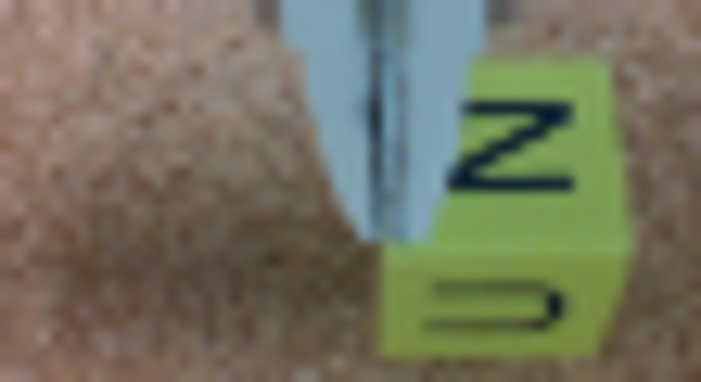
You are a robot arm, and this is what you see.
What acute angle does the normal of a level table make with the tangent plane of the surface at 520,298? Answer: 1 deg
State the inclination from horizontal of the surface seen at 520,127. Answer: 3 deg
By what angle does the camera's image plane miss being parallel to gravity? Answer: 59 deg
